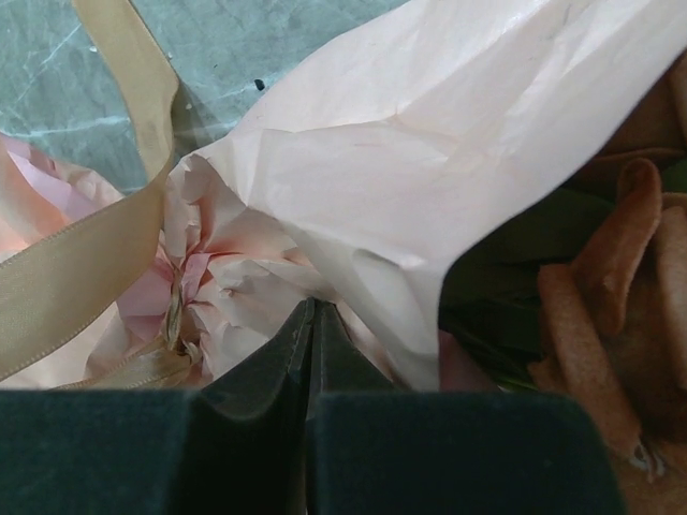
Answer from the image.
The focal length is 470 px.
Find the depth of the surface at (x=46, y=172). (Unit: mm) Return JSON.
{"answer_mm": 166}

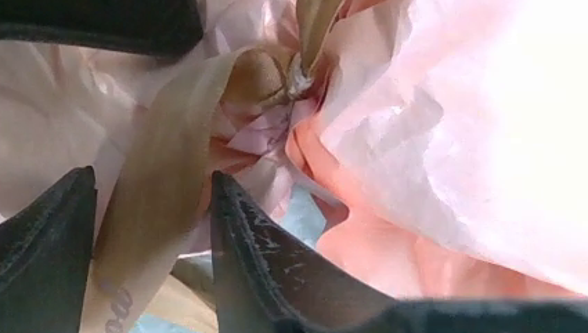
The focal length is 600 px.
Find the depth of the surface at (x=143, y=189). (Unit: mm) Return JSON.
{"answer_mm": 143}

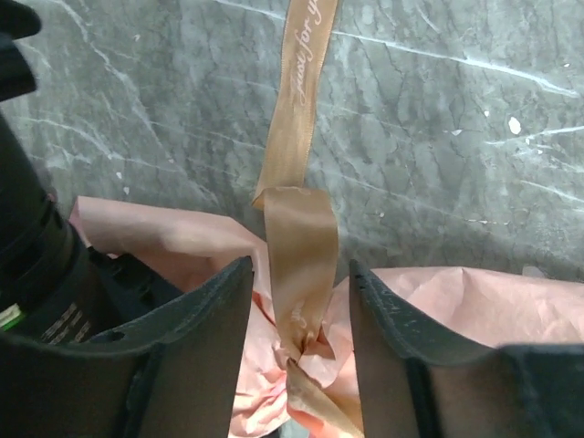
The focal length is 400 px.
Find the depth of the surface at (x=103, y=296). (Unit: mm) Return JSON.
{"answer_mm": 141}

